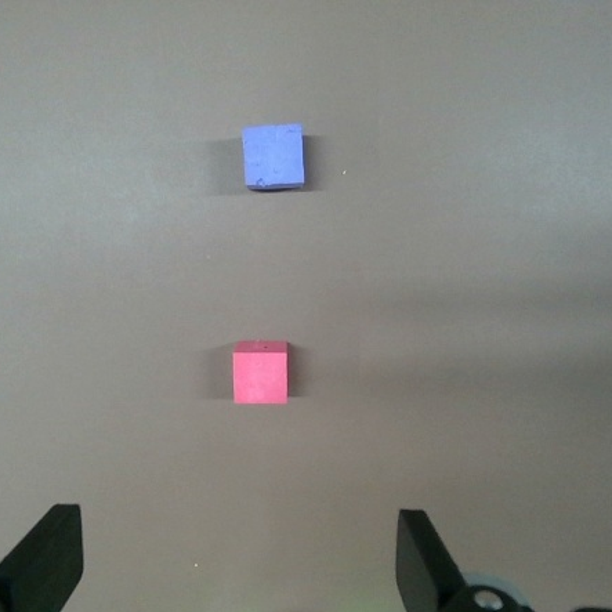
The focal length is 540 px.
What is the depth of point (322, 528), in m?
0.70
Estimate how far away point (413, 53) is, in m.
0.58
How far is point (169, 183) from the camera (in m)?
0.61
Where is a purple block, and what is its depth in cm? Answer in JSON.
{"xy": [274, 155], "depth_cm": 55.1}
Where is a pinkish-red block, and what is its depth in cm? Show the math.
Position in the image: (260, 373)
Edge pixels: (261, 341), (261, 404)
Size in pixels = 404 - 341 = 63 px
Real size ~ 7.1 cm
Depth = focal length * real size / size in pixels = 540 * 7.1 / 63 = 60.9 cm
